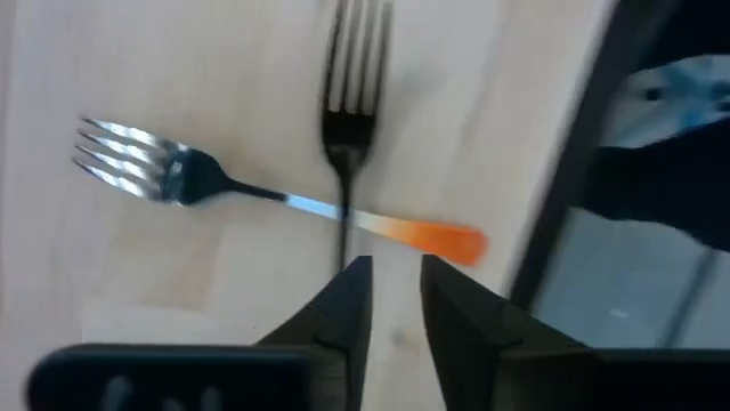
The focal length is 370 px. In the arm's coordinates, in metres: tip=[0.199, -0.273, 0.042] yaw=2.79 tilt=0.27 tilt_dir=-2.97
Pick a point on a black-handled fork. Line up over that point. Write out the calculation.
Black-handled fork: at (345, 127)
Where the gripper would land: (363, 228)
Error right in the image ≈ -0.007 m
Error up in the image ≈ 0.043 m
Image right, in the arm's axes = (cos(yaw), sin(yaw)) = (cos(2.79), sin(2.79)) = (-0.939, 0.344)
Image up, in the arm's axes = (-sin(yaw), cos(yaw)) = (-0.344, -0.939)
Move = error right · image right + error up · image up = -0.007 · (-0.939, 0.344) + 0.043 · (-0.344, -0.939) = (-0.008, -0.043) m
Target = tip + move = (0.199, -0.273) + (-0.008, -0.043) = (0.191, -0.316) m
Distance to move = √((-0.008)² + (-0.043)²) = 0.044 m
Already lined up (within 0.02 m)? 0.044 ≥ 0.02, so no
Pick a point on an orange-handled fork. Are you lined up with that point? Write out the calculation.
Orange-handled fork: at (286, 199)
Where the gripper would land: (363, 228)
Error right in the image ≈ -0.031 m
Error up in the image ≈ 0.015 m
Image right, in the arm's axes = (cos(yaw), sin(yaw)) = (cos(2.79), sin(2.79)) = (-0.939, 0.344)
Image up, in the arm's axes = (-sin(yaw), cos(yaw)) = (-0.344, -0.939)
Move = error right · image right + error up · image up = -0.031 · (-0.939, 0.344) + 0.015 · (-0.344, -0.939) = (0.024, -0.025) m
Target = tip + move = (0.199, -0.273) + (0.024, -0.025) = (0.223, -0.298) m
Distance to move = √(0.024² + (-0.025)²) = 0.035 m
Lined up (within 0.02 m)? 0.035 ≥ 0.02, so no
